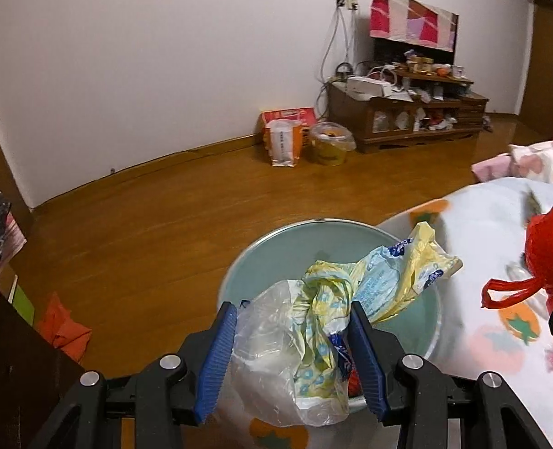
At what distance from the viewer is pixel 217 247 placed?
3.946 ft

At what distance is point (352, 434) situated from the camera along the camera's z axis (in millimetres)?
314

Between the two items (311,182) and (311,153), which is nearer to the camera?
(311,182)

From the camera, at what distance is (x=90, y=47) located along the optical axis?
45.89 inches

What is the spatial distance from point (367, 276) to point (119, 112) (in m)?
1.88

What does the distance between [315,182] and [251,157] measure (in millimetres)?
512

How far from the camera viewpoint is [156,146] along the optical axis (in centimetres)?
174.3

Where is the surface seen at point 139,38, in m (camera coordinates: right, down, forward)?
(-0.832, -1.121, 1.272)

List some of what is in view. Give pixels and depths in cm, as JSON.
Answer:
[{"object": "tabletop", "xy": [486, 222], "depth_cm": 29.9}, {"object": "pale blue bin", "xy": [271, 253], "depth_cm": 33.6}]

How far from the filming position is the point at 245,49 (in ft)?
5.07

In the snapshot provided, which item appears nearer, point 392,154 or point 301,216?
point 301,216

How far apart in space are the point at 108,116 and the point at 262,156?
1069 mm

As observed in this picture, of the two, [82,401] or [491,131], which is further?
[491,131]

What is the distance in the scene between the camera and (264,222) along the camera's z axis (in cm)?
131.5

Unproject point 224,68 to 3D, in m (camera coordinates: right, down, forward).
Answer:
(-0.339, -0.996, 1.587)

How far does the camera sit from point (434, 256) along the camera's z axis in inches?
5.51

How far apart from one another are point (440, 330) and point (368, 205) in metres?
1.20

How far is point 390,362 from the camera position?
7.3cm
